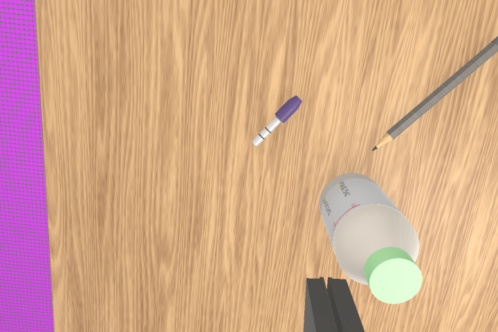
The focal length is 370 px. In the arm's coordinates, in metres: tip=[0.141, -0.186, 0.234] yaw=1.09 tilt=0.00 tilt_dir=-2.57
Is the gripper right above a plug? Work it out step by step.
Plug: at (279, 118)
Where the gripper would land: (282, 125)
Error right in the picture ≈ -0.003 m
Error up in the picture ≈ 0.008 m
Picture right, in the arm's axes = (cos(yaw), sin(yaw)) = (cos(1.09), sin(1.09)) = (0.462, 0.887)
Picture up, in the arm's axes = (-sin(yaw), cos(yaw)) = (-0.887, 0.462)
Move = error right * picture right + error up * picture up = -0.003 * (0.462, 0.887) + 0.008 * (-0.887, 0.462) = (-0.008, 0.001) m
Goal = tip + move = (0.141, -0.186) + (-0.008, 0.001) = (0.133, -0.185) m
Length of the move = sqrt((-0.008)^2 + 0.001^2) = 0.008 m
Lined up (within 0.02 m)? 0.008 < 0.02, so yes
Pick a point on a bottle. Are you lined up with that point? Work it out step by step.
Bottle: at (371, 237)
Where the gripper would land: (282, 125)
Error right in the picture ≈ 0.053 m
Error up in the picture ≈ -0.051 m
Picture right, in the arm's axes = (cos(yaw), sin(yaw)) = (cos(1.09), sin(1.09)) = (0.462, 0.887)
Picture up, in the arm's axes = (-sin(yaw), cos(yaw)) = (-0.887, 0.462)
Move = error right * picture right + error up * picture up = 0.053 * (0.462, 0.887) + (-0.051) * (-0.887, 0.462) = (0.070, 0.023) m
Goal = tip + move = (0.141, -0.186) + (0.070, 0.023) = (0.211, -0.163) m
Length of the move = sqrt(0.070^2 + 0.023^2) = 0.074 m
Lined up (within 0.02 m)? 0.074 >= 0.02, so no
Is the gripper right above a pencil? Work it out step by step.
Pencil: at (447, 87)
Where the gripper would land: (282, 125)
Error right in the picture ≈ 0.127 m
Error up in the picture ≈ 0.033 m
Picture right, in the arm's axes = (cos(yaw), sin(yaw)) = (cos(1.09), sin(1.09)) = (0.462, 0.887)
Picture up, in the arm's axes = (-sin(yaw), cos(yaw)) = (-0.887, 0.462)
Move = error right * picture right + error up * picture up = 0.127 * (0.462, 0.887) + 0.033 * (-0.887, 0.462) = (0.029, 0.128) m
Goal = tip + move = (0.141, -0.186) + (0.029, 0.128) = (0.170, -0.058) m
Length of the move = sqrt(0.029^2 + 0.128^2) = 0.131 m
Lined up (within 0.02 m)? 0.131 >= 0.02, so no
